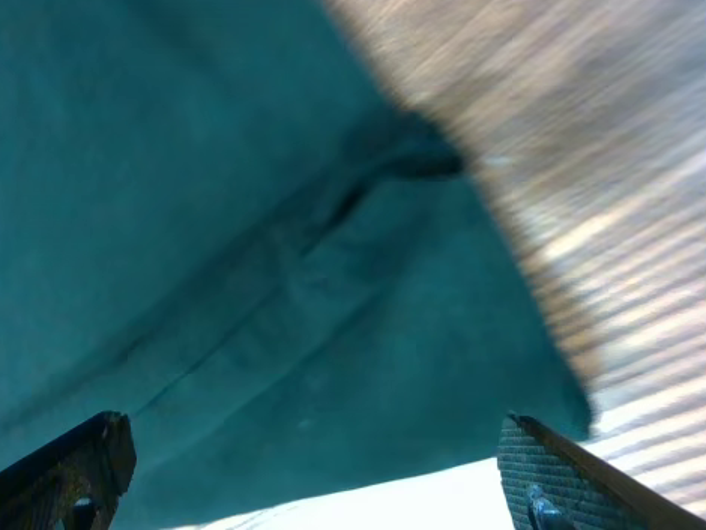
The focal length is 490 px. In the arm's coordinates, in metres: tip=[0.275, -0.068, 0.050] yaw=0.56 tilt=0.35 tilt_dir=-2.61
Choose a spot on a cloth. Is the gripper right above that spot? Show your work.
Cloth: pixel (289, 290)
Spot straight below the gripper: (387, 294)
Error right in the image ≈ -0.034 m
Error up in the image ≈ -0.005 m
Image right, in the arm's axes = (cos(yaw), sin(yaw)) = (cos(0.56), sin(0.56)) = (0.847, 0.531)
Image up, in the arm's axes = (-sin(yaw), cos(yaw)) = (-0.531, 0.847)
Move = error right * image right + error up * image up = -0.034 * (0.847, 0.531) + (-0.005) * (-0.531, 0.847) = (-0.026, -0.022) m
Target = tip + move = (0.275, -0.068) + (-0.026, -0.022) = (0.249, -0.090) m
Length of the move = sqrt((-0.026)^2 + (-0.022)^2) = 0.034 m
Lined up (within 0.02 m)? 0.034 >= 0.02, so no
